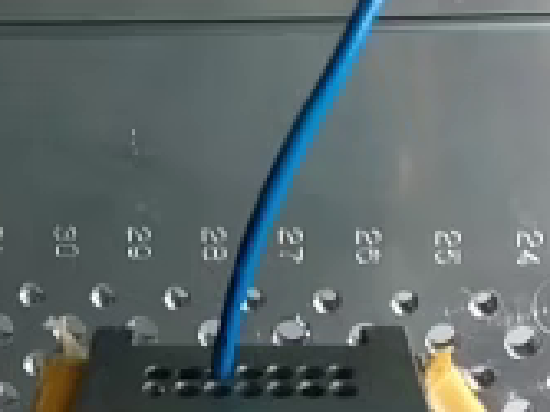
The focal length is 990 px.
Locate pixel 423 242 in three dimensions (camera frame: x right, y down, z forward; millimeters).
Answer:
(38, 9, 254)

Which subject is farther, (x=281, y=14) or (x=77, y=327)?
(x=77, y=327)

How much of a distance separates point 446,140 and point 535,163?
22 mm

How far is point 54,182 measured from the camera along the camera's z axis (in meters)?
0.258

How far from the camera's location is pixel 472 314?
0.257 m

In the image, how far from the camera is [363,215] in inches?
9.97

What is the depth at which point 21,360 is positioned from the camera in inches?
10.58

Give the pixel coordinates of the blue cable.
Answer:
[258, 235]

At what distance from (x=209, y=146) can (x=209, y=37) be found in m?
0.027

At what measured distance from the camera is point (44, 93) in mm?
253

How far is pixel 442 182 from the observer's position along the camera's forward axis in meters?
0.250

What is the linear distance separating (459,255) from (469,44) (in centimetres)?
5.2

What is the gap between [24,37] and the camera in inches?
9.86

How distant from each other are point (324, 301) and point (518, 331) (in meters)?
0.050

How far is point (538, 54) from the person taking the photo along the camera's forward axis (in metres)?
0.242

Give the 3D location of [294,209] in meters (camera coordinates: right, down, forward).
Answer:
(0.005, 0.001, 0.254)
